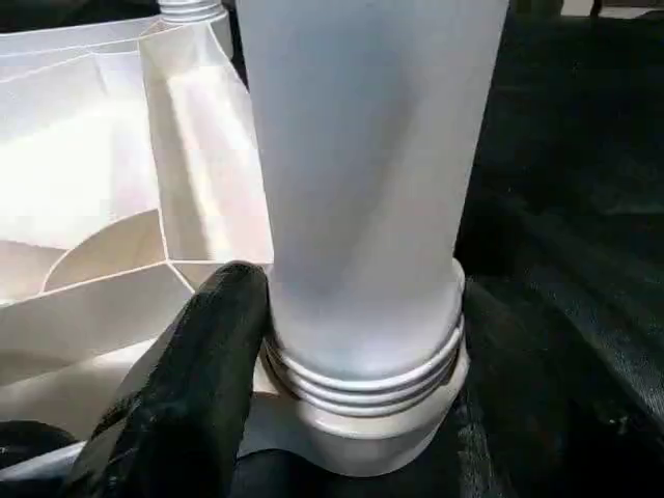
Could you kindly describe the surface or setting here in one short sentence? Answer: A pale, divided tray sits against a dark background.
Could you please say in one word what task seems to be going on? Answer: Stacking
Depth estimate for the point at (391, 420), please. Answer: 3.0 in
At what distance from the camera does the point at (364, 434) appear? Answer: 3.0 in
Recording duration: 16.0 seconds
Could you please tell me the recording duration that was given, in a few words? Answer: 16.0 seconds
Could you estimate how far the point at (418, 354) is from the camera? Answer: 2.9 in
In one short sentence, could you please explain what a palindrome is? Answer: A palindrome is a word or phrase that reads the same forwards and backwards.
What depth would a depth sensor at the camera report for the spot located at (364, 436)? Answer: 3.0 in
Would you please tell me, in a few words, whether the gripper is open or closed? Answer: Partly open, with fingers apart
